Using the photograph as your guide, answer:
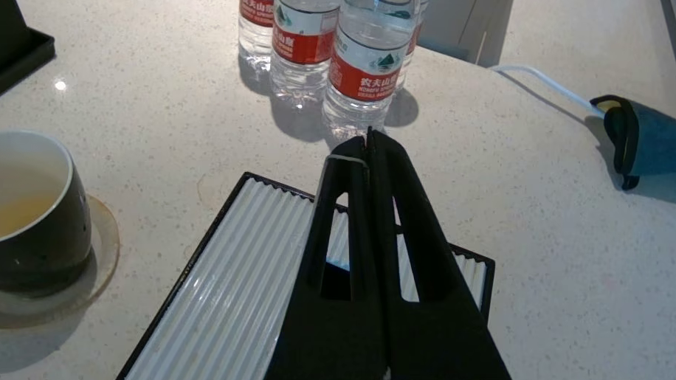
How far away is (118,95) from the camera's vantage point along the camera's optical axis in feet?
1.52

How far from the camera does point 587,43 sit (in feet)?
2.03

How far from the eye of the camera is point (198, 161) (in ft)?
1.40

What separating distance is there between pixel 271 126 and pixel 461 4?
1.32 metres

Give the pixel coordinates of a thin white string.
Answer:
(343,158)

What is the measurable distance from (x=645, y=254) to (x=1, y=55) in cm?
62.2

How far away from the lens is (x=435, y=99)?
1.696ft

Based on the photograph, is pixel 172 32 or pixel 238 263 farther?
pixel 172 32

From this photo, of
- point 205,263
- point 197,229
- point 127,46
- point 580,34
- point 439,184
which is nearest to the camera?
point 205,263

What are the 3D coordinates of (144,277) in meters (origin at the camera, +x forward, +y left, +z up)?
(0.358, 0.147, -0.066)

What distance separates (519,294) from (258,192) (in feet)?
0.83

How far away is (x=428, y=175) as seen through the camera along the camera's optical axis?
1.478 ft

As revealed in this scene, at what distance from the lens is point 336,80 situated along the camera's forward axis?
411 millimetres

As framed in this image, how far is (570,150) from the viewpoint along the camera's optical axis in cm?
49.5

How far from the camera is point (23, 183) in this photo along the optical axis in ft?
1.07

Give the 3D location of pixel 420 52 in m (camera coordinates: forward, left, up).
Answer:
(0.563, -0.097, 0.165)

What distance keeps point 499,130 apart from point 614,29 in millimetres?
305

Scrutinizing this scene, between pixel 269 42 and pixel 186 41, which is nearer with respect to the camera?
pixel 269 42
